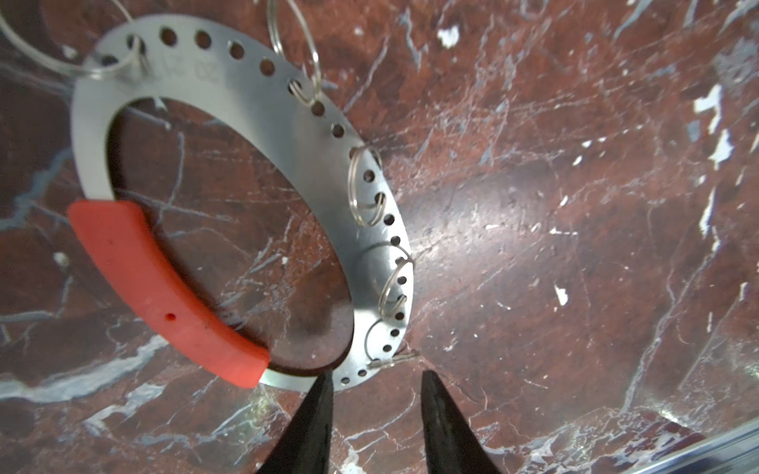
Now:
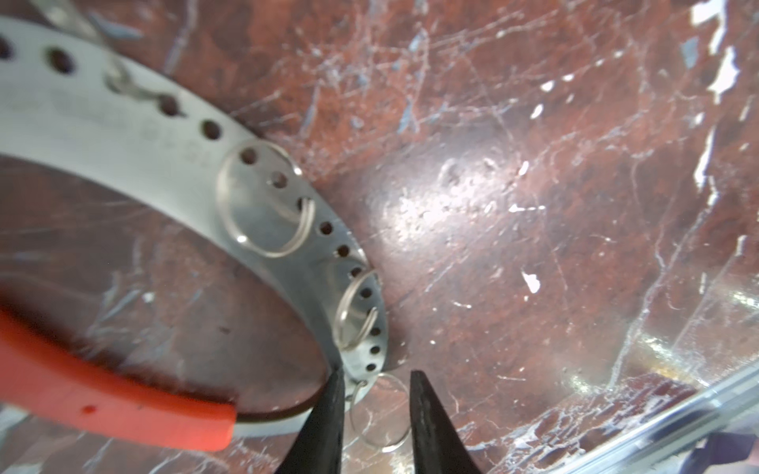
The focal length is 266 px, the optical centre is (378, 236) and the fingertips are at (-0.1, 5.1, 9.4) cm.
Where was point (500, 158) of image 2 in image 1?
[547, 191]
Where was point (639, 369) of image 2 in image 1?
[650, 399]
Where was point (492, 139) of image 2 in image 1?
[543, 176]
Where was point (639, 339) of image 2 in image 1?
[651, 367]
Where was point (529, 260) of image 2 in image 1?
[561, 275]
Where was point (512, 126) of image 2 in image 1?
[558, 169]
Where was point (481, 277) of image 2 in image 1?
[522, 285]
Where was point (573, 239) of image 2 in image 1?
[598, 264]
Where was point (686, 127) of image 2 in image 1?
[692, 185]
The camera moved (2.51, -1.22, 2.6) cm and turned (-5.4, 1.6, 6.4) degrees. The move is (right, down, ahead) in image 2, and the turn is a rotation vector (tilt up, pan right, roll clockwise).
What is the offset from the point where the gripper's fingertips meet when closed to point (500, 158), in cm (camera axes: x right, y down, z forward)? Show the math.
Same point in image 1: (547, 191)
Lens distortion: small
Without the rotation = (547, 191) rotated by (5.4, -1.6, -6.4) degrees = (533, 147)
Parallax in x = 533 - 500 = 33 px
Pixels from centre = 533 - 378 = 155 px
Depth = (focal length * move right - pixels from centre * move ahead) / parallax = (266 * 2.51 - 155 * 2.6) / 33 = (667.66 - 403) / 33 = 264.66 / 33 = 8.0 cm
Right of the camera ~ 3.7 cm
Down from the camera ~ -2.2 cm
Offset = (right, down, depth) - fingertips = (3.7, -2.2, 8.0) - (-0.1, 5.1, 9.4) = (3.8, -7.3, -1.4) cm
Would the fingertips close on that exact spot? no
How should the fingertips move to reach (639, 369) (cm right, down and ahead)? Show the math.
Same point in image 1: (650, 399)
Lens distortion: small, but non-square pixels can throw off triangulation
Depth by eye ~ 15.5 cm
Right of the camera ~ 15.2 cm
Down from the camera ~ 7.3 cm
Offset = (right, down, depth) - fingertips = (15.2, 7.3, 15.5) - (-0.1, 5.1, 9.4) = (15.3, 2.2, 6.1) cm
Would the fingertips close on that exact spot? no
